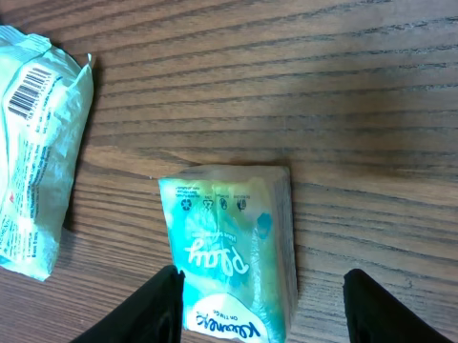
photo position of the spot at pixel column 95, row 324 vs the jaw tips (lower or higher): Lower
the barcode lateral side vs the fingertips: Left
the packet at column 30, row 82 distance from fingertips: 14.0 centimeters
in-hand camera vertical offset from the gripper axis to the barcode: 4.2 centimeters up
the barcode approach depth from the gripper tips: 6.6 centimeters
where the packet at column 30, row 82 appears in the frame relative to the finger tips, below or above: Above
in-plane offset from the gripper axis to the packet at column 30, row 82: 11.0 centimeters left, then 5.0 centimeters up
